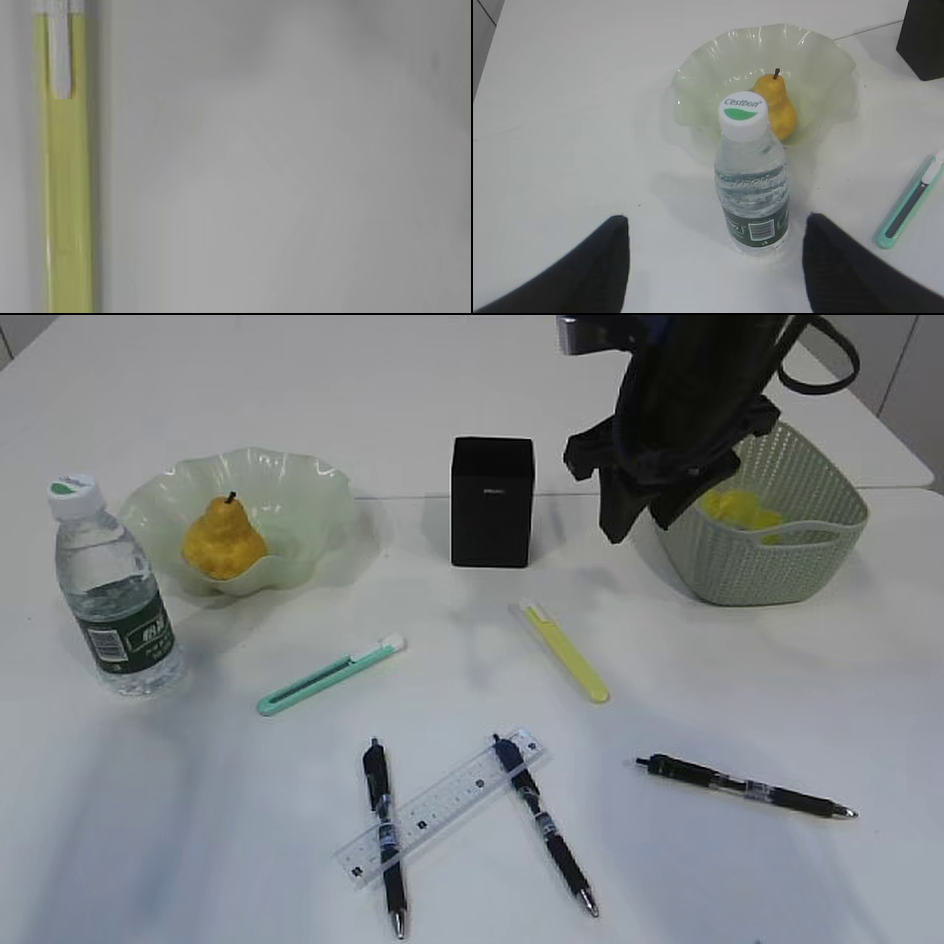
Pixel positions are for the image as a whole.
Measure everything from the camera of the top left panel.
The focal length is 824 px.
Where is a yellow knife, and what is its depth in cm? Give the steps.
Position in the image: (66, 177)
Opposite edges: (43, 182), (95, 180)
Span in the image = √((95 - 43)² + (182 - 180)²) = 52 px
True span ≈ 1.6 cm
Depth = focal length · true span / span in the image = 824 · 1.6 / 52 = 25.4 cm
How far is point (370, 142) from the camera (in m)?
0.258
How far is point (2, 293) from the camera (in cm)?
26.5
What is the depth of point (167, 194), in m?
0.260
